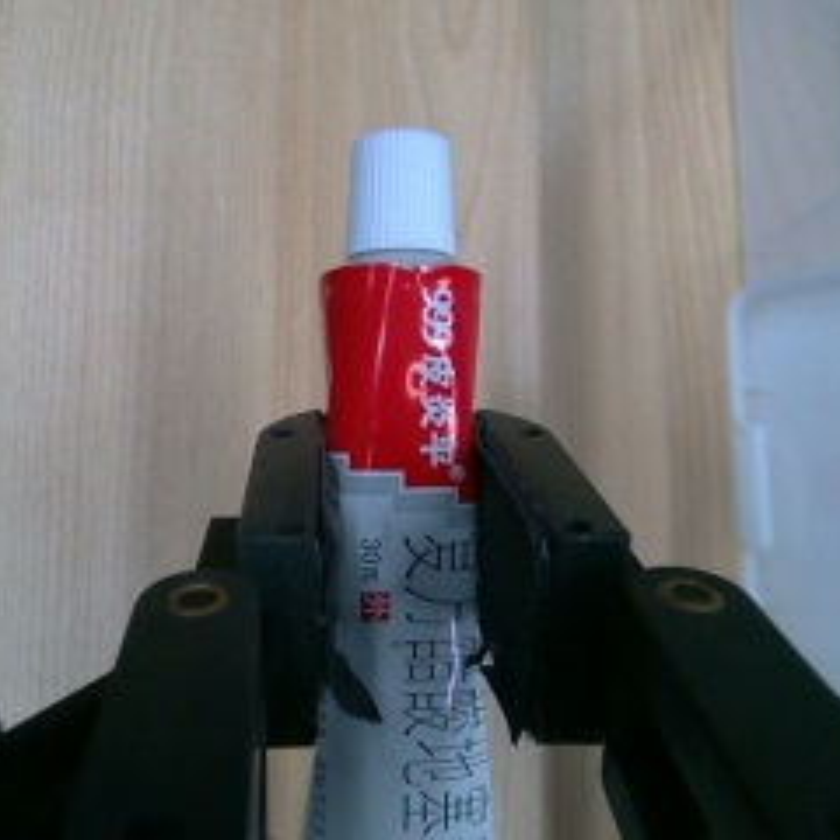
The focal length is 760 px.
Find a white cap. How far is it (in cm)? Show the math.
Location: (397, 159)
Edges: (351, 194), (449, 194)
Apparent size = 449 - 351 = 98 px
Real size ≈ 1.2 cm
Depth = focal length * real size / apparent size = 760 * 1.2 / 98 = 9.3 cm
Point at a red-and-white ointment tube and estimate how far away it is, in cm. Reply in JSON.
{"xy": [404, 785], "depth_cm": 8.5}
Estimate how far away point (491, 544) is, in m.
0.09
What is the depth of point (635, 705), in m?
0.07
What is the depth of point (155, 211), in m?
0.17
